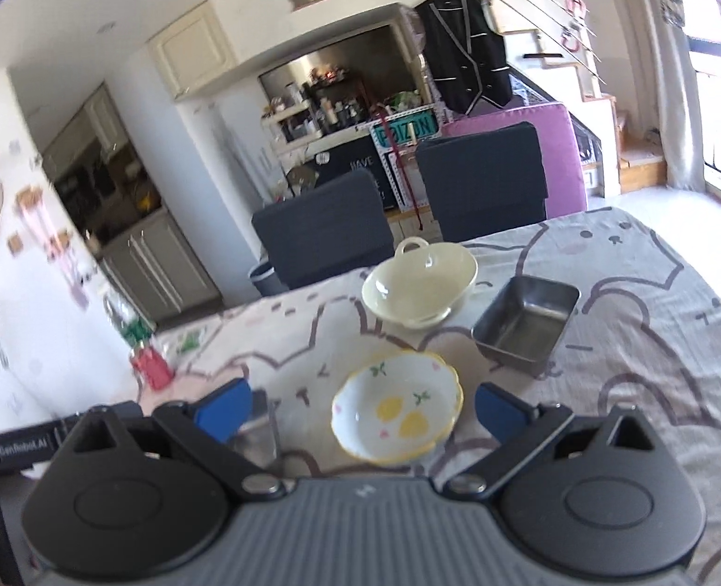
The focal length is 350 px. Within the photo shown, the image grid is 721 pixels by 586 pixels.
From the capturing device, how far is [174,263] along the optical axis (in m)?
2.475

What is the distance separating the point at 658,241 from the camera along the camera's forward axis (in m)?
0.437

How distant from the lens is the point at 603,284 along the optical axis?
0.429m

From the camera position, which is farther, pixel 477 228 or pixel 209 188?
pixel 209 188

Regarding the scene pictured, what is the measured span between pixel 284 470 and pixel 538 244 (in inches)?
21.66

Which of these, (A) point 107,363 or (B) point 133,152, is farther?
(B) point 133,152

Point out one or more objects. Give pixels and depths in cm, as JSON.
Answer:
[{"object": "cream two-handled bowl", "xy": [420, 284], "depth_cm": 58.0}, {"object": "red can", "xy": [152, 363], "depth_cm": 61.4}, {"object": "table", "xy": [645, 337], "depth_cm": 33.0}]

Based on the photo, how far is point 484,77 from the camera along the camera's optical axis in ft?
5.186

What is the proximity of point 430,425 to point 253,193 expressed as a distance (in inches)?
99.37

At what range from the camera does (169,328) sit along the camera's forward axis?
8.838 ft

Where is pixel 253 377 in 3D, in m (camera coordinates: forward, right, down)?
(0.566, -0.184, 0.143)

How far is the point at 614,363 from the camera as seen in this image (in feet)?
1.077

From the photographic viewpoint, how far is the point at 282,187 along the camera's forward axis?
257.5 cm

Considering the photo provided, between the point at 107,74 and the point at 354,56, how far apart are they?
175.4 cm

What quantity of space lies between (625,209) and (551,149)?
75.3 centimetres

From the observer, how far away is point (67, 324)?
3.114 ft

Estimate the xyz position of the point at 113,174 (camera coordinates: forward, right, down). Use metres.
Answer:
(2.457, -2.263, -1.106)

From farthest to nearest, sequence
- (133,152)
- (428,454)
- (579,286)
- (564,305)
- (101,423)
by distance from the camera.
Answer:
(133,152) > (579,286) > (564,305) > (428,454) > (101,423)
